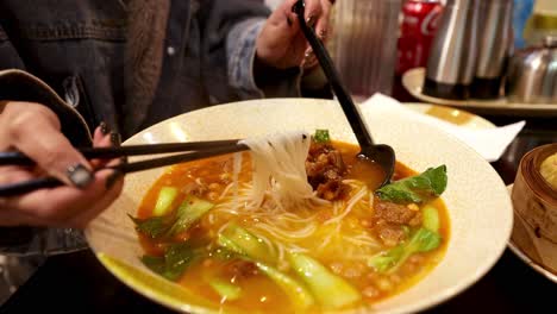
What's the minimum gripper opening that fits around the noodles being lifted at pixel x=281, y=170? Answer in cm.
3.2 centimeters.
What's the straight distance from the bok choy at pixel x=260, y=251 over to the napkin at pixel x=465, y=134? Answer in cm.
23.9 centimeters.
